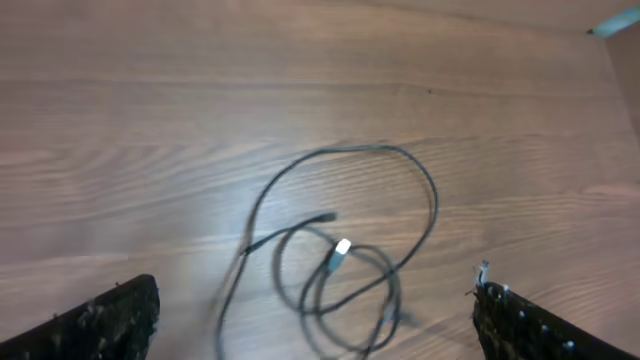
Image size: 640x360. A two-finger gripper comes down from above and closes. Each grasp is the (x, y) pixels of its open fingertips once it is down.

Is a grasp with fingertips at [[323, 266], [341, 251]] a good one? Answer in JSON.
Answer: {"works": false, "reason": "finger_hits_object"}

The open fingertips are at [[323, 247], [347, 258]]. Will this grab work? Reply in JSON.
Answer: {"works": true}

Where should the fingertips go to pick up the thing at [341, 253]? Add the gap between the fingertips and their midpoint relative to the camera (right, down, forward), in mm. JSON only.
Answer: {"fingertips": [[323, 248], [344, 261]], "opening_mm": 36, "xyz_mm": [18, 102, 446]}

